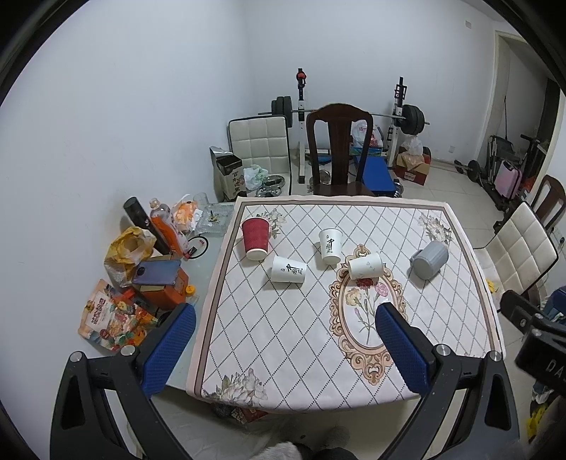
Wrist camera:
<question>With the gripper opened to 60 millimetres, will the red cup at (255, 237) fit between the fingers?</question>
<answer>No.</answer>
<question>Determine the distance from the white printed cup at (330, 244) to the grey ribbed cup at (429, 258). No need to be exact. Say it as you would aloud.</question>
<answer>Two hundred ninety-seven millimetres.</answer>
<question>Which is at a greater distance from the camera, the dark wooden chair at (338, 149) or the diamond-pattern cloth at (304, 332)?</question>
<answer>The dark wooden chair.</answer>
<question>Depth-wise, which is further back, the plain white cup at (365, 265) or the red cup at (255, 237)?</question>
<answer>The red cup.</answer>
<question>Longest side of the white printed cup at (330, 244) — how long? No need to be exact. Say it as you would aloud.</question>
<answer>One hundred nine millimetres.</answer>
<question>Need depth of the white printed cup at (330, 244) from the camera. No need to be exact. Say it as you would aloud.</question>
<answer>Six hundred two millimetres.</answer>
